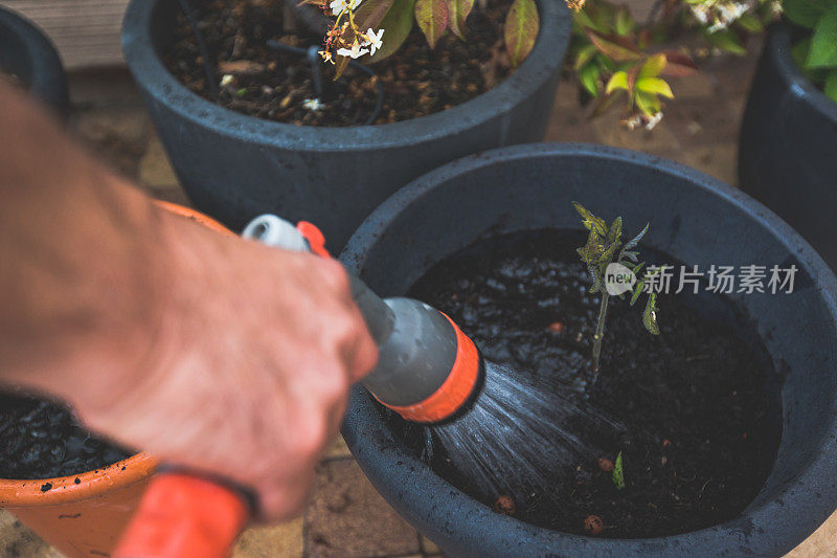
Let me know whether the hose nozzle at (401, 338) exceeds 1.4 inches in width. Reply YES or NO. YES.
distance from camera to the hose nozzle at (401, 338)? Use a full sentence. From where the picture was taken, the hose nozzle at (401, 338) is about 40.6 centimeters away.
